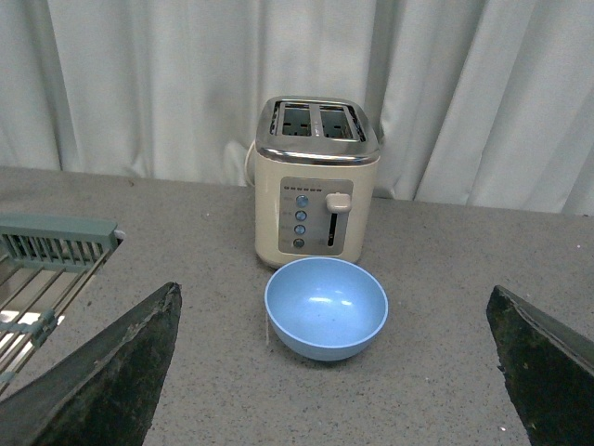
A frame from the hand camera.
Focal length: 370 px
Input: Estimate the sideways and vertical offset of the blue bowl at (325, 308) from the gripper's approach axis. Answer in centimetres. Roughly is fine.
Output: Right: 3 centimetres, down: 25 centimetres
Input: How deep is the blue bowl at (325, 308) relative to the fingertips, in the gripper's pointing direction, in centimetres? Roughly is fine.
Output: Approximately 27 centimetres
